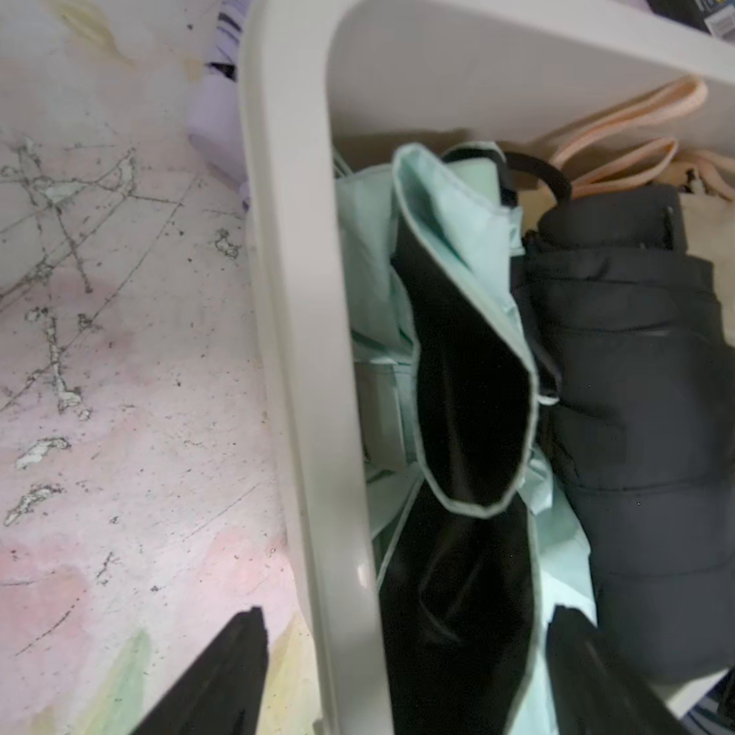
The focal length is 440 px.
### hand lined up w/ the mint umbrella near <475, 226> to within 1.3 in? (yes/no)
No.

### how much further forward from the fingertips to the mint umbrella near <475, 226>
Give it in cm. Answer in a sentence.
In the pointing direction, the distance still to close between the jaws and the mint umbrella near <475, 226> is 3.4 cm.

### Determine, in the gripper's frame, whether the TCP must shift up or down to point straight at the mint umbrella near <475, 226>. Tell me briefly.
You'd move up.

